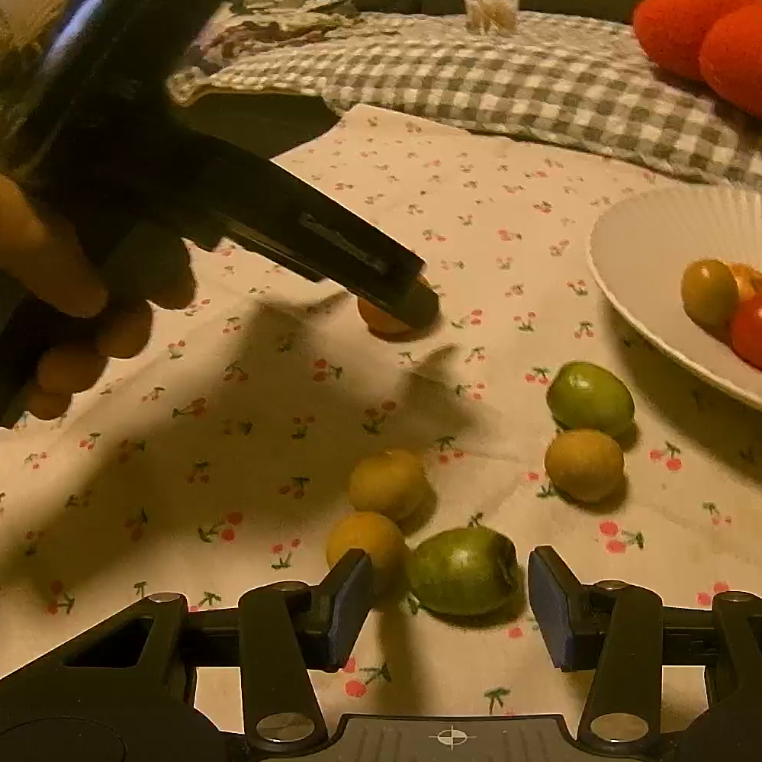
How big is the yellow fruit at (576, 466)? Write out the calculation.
Actual span: about 2.8 cm
Opposite edges: (544, 466), (623, 466)
Span in the image = 623 - 544 = 79 px
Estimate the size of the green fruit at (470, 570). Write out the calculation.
Actual span: about 3.3 cm
Opposite edges: (409, 582), (517, 562)
Span in the image = sqrt((517 - 409)^2 + (582 - 562)^2) = 110 px
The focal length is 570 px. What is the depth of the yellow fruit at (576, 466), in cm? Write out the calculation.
Distance = focal length * actual span / span in the image = 570 * 2.8 / 79 = 20.2 cm
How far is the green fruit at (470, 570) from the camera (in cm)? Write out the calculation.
Distance = focal length * actual span / span in the image = 570 * 3.3 / 110 = 17.1 cm
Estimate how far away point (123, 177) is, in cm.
12.4
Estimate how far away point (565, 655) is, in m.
0.093
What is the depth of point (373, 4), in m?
0.975
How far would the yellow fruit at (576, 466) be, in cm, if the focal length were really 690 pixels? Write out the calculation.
Distance = focal length * actual span / span in the image = 690 * 2.8 / 79 = 24.5 cm
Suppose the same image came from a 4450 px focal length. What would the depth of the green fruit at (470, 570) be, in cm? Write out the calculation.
Distance = focal length * actual span / span in the image = 4450 * 3.3 / 110 = 133.5 cm
